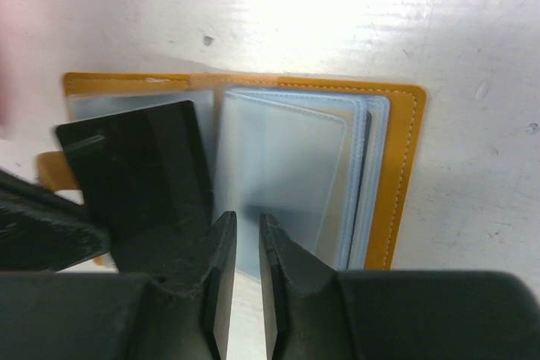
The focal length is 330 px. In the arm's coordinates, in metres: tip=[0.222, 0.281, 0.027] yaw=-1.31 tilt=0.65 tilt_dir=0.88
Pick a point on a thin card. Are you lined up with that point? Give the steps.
Thin card: pixel (133, 165)
Going straight down, the gripper lands at: (262, 203)
Offset right in the picture ≈ -0.039 m
Offset up in the picture ≈ 0.028 m
Picture right, in the arm's axes = (cos(yaw), sin(yaw)) = (cos(-1.31), sin(-1.31)) = (0.258, -0.966)
Picture up, in the arm's axes = (-sin(yaw), cos(yaw)) = (0.966, 0.258)
Move = offset right × picture right + offset up × picture up = -0.039 × (0.258, -0.966) + 0.028 × (0.966, 0.258) = (0.017, 0.045) m
New position = tip + move = (0.222, 0.281) + (0.017, 0.045) = (0.239, 0.326) m
Distance to move = √(0.017² + 0.045²) = 0.048 m
Lined up (within 0.02 m)? 0.048 ≥ 0.02, so no
